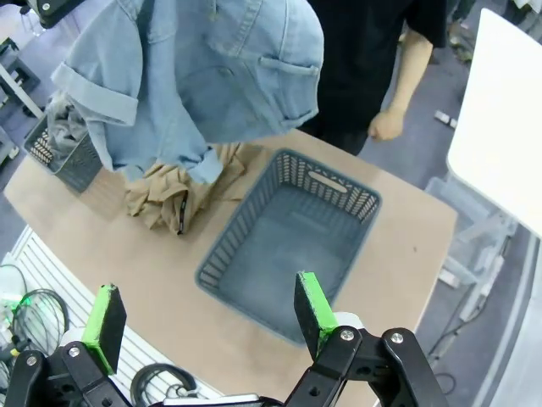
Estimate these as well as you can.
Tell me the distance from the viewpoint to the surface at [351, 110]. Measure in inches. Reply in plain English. The range from the camera to the surface at [351, 110] is 28.2 inches.
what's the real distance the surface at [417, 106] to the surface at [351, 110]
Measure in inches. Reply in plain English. As the crow flies, the surface at [417, 106] to the surface at [351, 110] is 51.8 inches.
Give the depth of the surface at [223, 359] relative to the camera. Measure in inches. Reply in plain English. The distance from the camera to the surface at [223, 359] is 21.9 inches.
